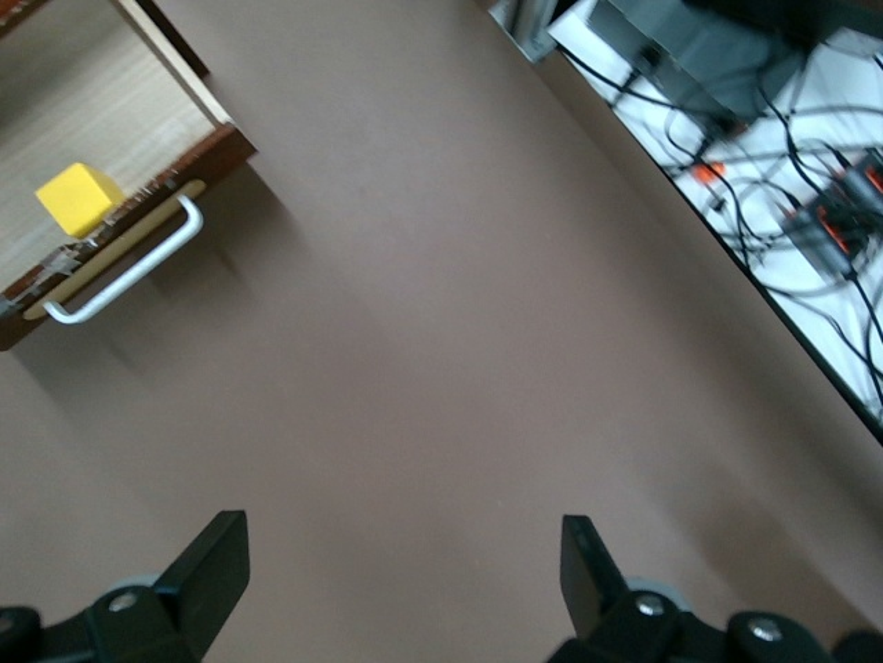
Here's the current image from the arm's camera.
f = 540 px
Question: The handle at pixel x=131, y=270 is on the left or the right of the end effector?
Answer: left

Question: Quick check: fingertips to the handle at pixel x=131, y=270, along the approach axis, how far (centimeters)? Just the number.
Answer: 34.1

